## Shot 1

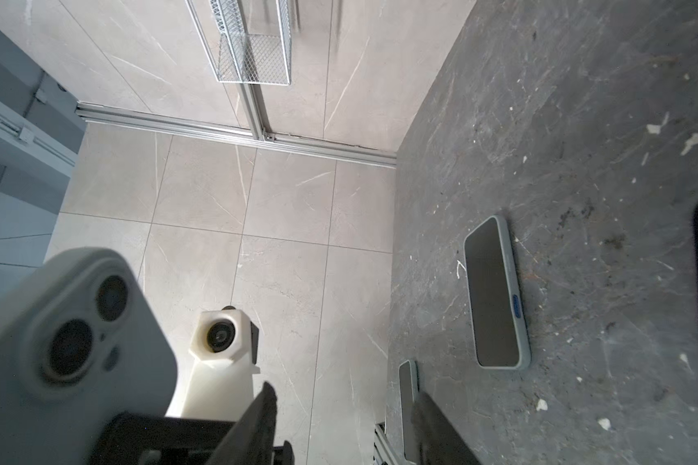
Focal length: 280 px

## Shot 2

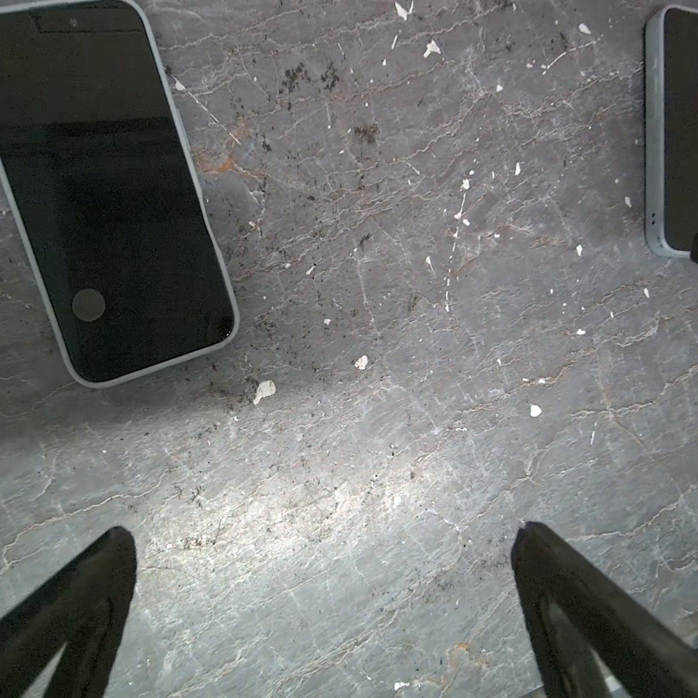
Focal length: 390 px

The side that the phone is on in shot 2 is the left.
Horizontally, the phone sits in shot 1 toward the right.
